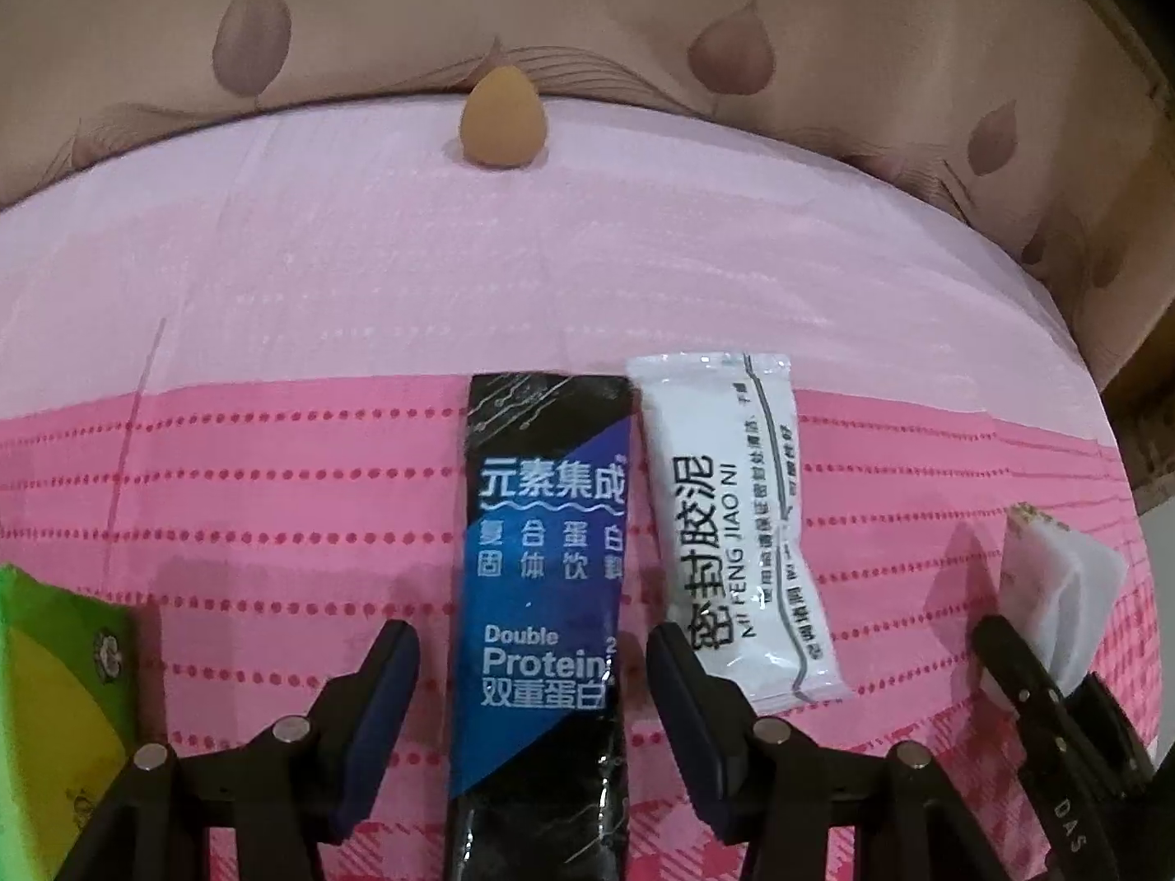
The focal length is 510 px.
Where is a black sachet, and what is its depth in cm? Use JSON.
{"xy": [539, 586], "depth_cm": 12.3}
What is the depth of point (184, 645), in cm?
11.7
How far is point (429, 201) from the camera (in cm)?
19.2
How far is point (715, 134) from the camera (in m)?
0.242
